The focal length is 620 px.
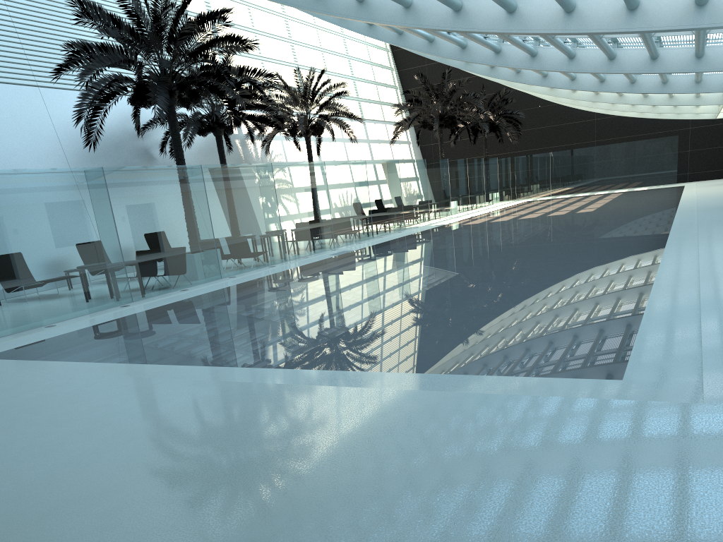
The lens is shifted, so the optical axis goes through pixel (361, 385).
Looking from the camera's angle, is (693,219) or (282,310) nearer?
(282,310)

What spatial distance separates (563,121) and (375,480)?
4051 cm

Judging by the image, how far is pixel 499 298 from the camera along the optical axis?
8812 millimetres

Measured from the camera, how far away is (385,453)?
3.97 metres

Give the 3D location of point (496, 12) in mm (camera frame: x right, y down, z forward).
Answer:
(2303, -6359, 10485)

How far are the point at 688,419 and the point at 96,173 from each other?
11.4m

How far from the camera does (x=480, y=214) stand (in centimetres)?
2949

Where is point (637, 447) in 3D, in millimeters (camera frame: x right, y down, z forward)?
(1630, 364, 3639)

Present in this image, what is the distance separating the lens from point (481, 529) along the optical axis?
2976 mm

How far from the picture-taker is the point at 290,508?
340 cm

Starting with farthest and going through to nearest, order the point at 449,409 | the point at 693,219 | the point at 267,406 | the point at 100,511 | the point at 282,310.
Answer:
the point at 693,219, the point at 282,310, the point at 267,406, the point at 449,409, the point at 100,511

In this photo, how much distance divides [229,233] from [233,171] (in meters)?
1.57

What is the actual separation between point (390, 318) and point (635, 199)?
23.5 metres

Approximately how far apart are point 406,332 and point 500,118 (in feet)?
107

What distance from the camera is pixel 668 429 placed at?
382 cm

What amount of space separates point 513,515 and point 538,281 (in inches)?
289

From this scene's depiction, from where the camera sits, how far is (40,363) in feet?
26.4

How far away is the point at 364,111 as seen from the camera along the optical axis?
120 ft

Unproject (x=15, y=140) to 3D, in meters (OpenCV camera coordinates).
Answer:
(-9.76, -6.92, 17.35)

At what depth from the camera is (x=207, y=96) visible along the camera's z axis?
2079cm

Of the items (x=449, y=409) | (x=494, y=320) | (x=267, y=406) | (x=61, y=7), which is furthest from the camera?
(x=61, y=7)

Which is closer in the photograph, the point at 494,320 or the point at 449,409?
the point at 449,409

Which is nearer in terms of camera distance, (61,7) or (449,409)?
(449,409)
